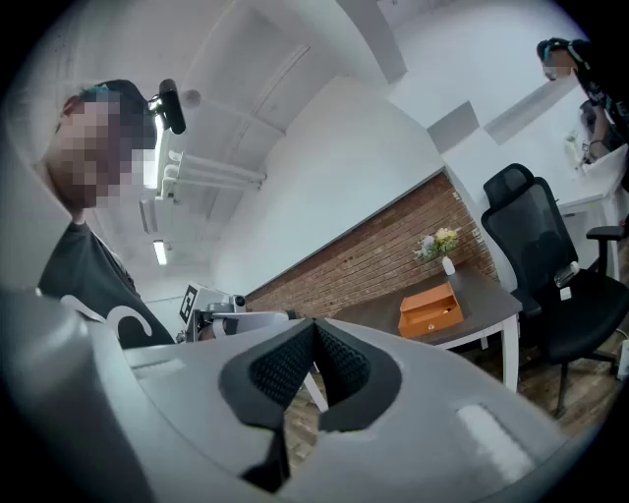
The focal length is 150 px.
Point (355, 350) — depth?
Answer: Approximately 62 millimetres.
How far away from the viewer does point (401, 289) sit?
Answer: About 1093 millimetres.
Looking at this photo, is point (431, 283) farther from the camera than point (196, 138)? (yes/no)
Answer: No
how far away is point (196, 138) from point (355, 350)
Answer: Best guess: 2394 millimetres.
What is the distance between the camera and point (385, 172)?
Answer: Approximately 1009 millimetres.
